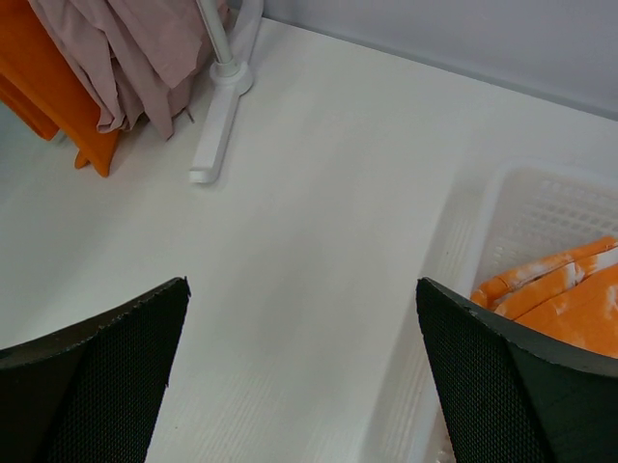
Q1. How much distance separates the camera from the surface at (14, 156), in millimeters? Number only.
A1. 519

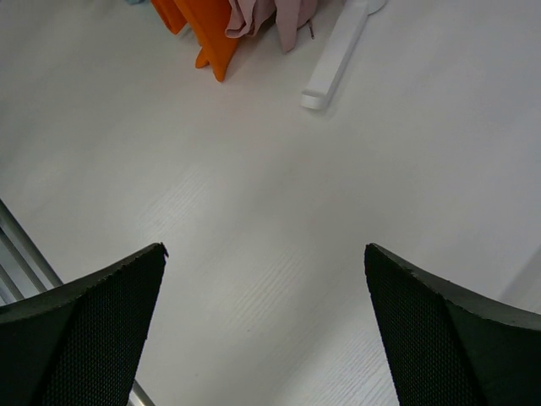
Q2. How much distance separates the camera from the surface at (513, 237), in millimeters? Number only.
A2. 347

